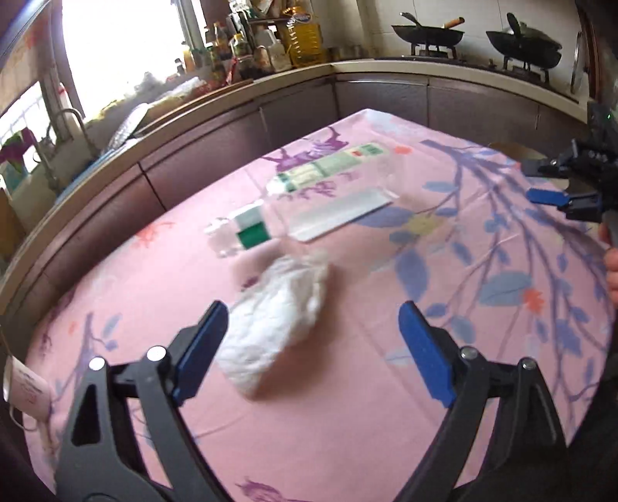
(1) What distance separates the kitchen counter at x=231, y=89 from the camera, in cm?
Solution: around 58.0 centimetres
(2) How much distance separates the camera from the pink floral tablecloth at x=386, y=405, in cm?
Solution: around 12.4 centimetres
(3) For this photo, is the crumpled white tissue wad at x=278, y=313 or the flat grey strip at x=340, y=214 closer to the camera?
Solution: the crumpled white tissue wad
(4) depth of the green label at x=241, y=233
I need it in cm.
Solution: around 20.6 centimetres
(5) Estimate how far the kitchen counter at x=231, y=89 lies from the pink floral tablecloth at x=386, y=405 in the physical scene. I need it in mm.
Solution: around 790 millimetres
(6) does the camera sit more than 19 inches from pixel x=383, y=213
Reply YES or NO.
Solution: NO
